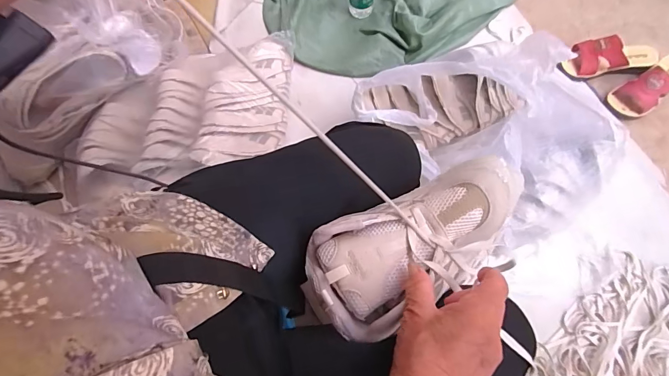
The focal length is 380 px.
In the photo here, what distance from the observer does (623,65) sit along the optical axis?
0.914 m

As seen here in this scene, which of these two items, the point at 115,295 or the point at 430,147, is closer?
the point at 115,295

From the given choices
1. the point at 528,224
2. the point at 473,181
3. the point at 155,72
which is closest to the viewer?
the point at 473,181

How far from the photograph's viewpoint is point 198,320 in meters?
0.276

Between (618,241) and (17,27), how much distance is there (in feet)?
3.290

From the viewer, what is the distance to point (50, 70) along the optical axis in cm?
68.2

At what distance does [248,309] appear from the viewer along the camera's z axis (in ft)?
1.046

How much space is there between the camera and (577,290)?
76.4cm

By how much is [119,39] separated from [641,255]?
45.25 inches

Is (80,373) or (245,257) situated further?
(245,257)

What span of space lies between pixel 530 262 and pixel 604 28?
27.71 inches

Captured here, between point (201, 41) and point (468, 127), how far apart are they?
0.728m

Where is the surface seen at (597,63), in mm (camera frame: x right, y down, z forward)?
(620, -293, 902)

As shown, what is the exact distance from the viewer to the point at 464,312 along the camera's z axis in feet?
0.921

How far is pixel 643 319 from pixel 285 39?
94.1 centimetres

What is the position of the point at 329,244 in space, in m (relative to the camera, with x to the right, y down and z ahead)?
(-0.005, 0.055, 0.374)

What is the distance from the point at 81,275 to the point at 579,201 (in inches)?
29.85

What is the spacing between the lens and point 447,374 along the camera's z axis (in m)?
0.265

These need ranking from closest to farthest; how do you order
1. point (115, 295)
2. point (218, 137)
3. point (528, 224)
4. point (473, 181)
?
point (115, 295) < point (473, 181) < point (528, 224) < point (218, 137)

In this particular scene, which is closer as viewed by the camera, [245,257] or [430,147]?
[245,257]

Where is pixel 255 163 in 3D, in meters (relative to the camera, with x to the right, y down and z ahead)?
(-0.088, -0.027, 0.424)

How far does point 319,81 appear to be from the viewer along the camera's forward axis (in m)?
0.943

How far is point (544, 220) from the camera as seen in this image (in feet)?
2.097
